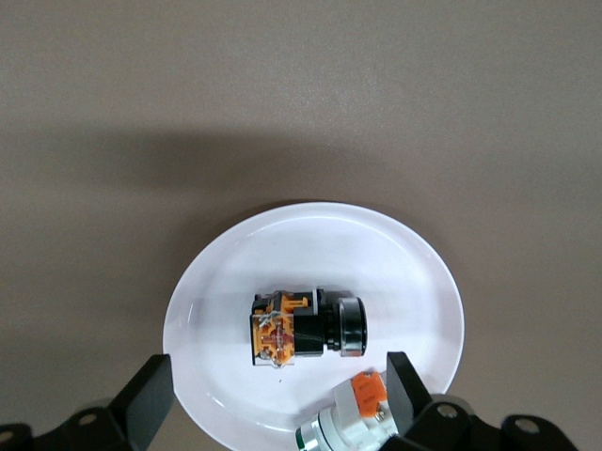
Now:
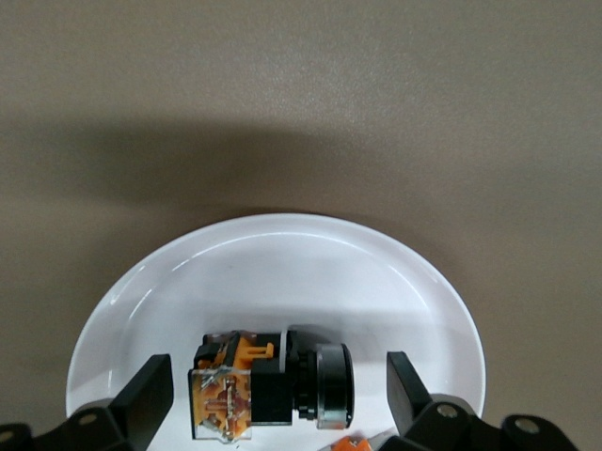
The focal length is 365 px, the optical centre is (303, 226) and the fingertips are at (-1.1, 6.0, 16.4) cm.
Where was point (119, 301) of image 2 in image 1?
[197, 270]
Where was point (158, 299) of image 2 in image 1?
[222, 268]
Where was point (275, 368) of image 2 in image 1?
[310, 312]
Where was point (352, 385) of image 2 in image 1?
[365, 325]
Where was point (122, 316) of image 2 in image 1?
[198, 282]
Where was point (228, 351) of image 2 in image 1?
[274, 304]
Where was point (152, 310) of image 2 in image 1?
[219, 276]
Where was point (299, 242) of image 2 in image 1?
[324, 224]
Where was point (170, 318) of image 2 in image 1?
[232, 282]
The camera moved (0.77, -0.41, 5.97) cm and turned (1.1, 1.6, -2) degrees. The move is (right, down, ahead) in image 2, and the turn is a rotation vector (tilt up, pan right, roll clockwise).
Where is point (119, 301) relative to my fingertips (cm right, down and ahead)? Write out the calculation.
Match in image 1: (197, 270)
Lens distortion: small
Corrected for the turn = (197, 270) rotated by (-1.1, -1.6, 2) degrees = (184, 274)
Shift in x = 184 - 119 = 65 px
Pixels from centre = 184 - 303 = -119 px
Depth = (focal length * move right - pixels from centre * move ahead) / shift = (365 * 0.77 - (-119) * 5.97) / 65 = (281.05 - (-710.43)) / 65 = 991.48 / 65 = 15.3 cm
Right of the camera = (x - centre x) * depth / focal length = (119 - 303) * 15.3 / 365 = -7.7 cm
Down from the camera = (y - centre y) * depth / focal length = (301 - 226) * 15.3 / 365 = 3.1 cm
From the fingertips = (right, down, depth) - fingertips = (-7.7, 3.1, 15.3) - (-1.1, 6.0, 16.4) = (-6.6, -2.9, -1.1) cm
Between the fingers? no
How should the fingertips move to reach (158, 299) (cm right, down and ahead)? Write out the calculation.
Match in image 1: (222, 268)
Lens distortion: small
Corrected for the turn = (222, 268) rotated by (-1.1, -1.6, 2) degrees = (209, 272)
Shift in x = 209 - 158 = 51 px
Pixels from centre = 209 - 303 = -94 px
Depth = (focal length * move right - pixels from centre * move ahead) / shift = (365 * 0.77 - (-94) * 5.97) / 51 = (281.05 - (-561.18)) / 51 = 842.23 / 51 = 16.5 cm
Right of the camera = (x - centre x) * depth / focal length = (158 - 303) * 16.5 / 365 = -6.6 cm
Down from the camera = (y - centre y) * depth / focal length = (299 - 226) * 16.5 / 365 = 3.3 cm
From the fingertips = (right, down, depth) - fingertips = (-6.6, 3.3, 16.5) - (-1.1, 6.0, 16.4) = (-5.5, -2.7, 0.1) cm
Between the fingers? no
